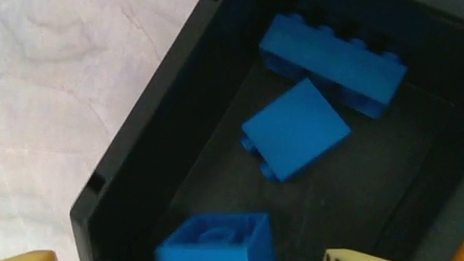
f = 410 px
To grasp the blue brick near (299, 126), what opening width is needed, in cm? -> 3.8
